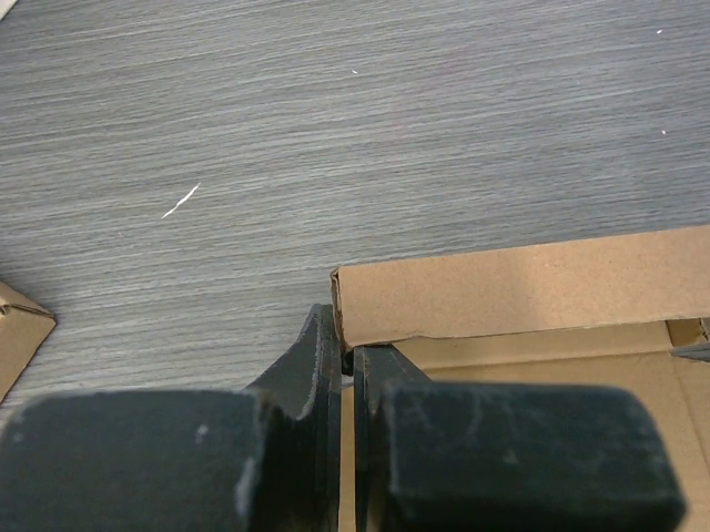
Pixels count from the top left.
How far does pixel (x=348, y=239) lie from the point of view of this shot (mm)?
205
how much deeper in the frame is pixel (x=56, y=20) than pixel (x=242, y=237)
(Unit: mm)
54
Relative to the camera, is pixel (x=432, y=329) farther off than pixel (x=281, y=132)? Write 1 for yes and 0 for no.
0
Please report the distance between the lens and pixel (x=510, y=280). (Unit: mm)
121
